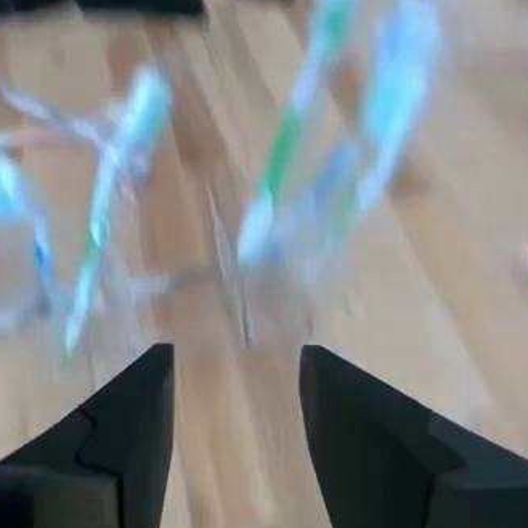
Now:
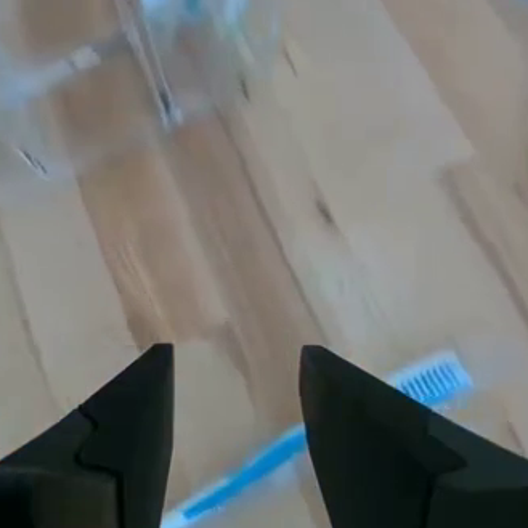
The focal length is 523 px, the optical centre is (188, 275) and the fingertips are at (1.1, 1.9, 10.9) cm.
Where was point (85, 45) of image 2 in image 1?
[187, 269]
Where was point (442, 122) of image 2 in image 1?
[471, 377]
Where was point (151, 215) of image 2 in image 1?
[220, 410]
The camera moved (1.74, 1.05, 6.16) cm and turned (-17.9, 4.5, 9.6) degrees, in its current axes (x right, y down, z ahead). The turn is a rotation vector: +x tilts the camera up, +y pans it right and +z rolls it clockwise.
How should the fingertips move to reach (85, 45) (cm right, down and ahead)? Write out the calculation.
Same point in image 1: (187, 269)
Lens distortion: small
Corrected for the turn = (187, 269) rotated by (17.9, -4.5, -9.6) degrees = (129, 104)
Shift in y = 104 − 45 = 59 px
Pixels from centre = 104 − 275 = -171 px
Depth = (focal length × move down − pixels from centre × move ahead) / shift = (523 × 1.05 − (-171) × 6.16) / 59 = (549.15 − (-1053.36)) / 59 = 1602.51 / 59 = 27.2 cm
Right of the camera = (x − centre x) × depth / focal length = (85 − 188) × 27.2 / 523 = -5.4 cm
Down from the camera = (y − centre y) × depth / focal length = (45 − 275) × 27.2 / 523 = -12.0 cm
From the fingertips = (right, down, depth) − fingertips = (-5.4, -12.0, 27.2) − (1.1, 1.9, 10.9) = (-6.5, -13.9, 16.3) cm
Would closing now pinch that exact spot? no
